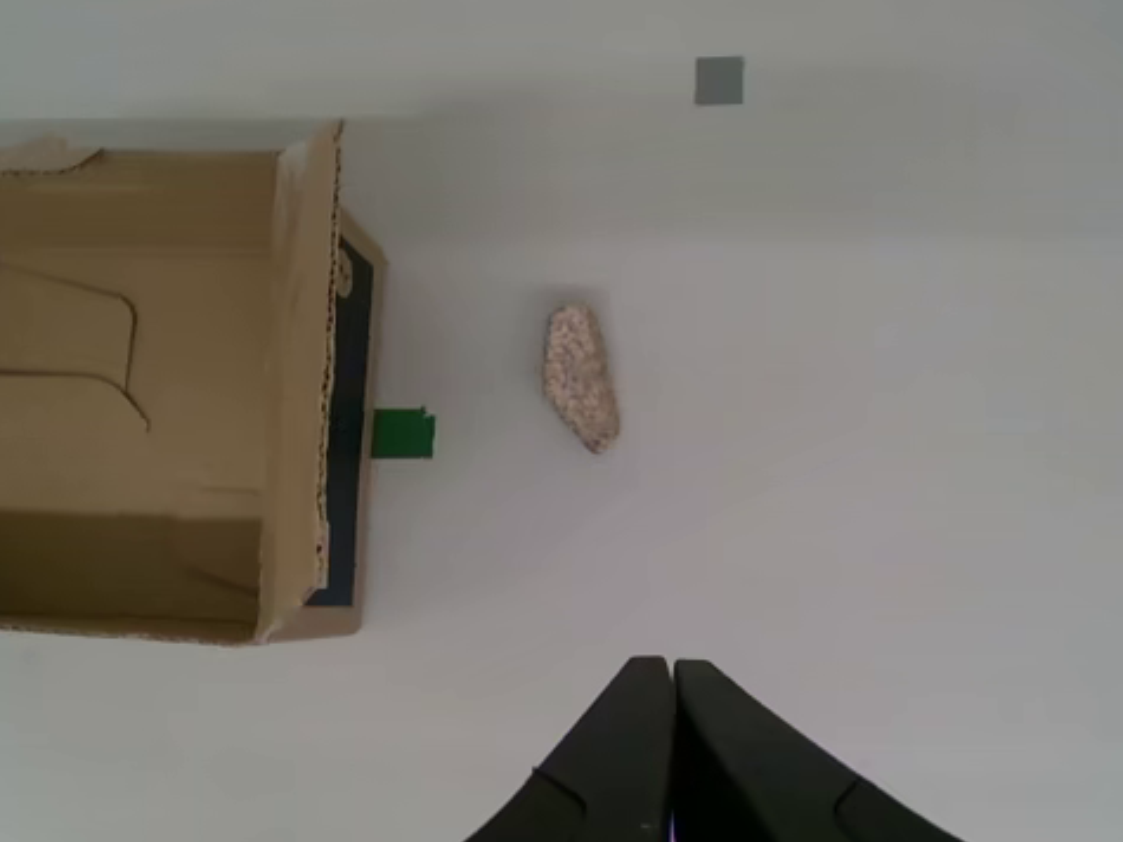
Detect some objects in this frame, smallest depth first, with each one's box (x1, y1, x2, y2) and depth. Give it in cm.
brown speckled stone: [544, 305, 619, 454]; 42.1 cm
gray square: [695, 57, 745, 106]; 44.7 cm
green tape piece: [371, 407, 435, 459]; 45.6 cm

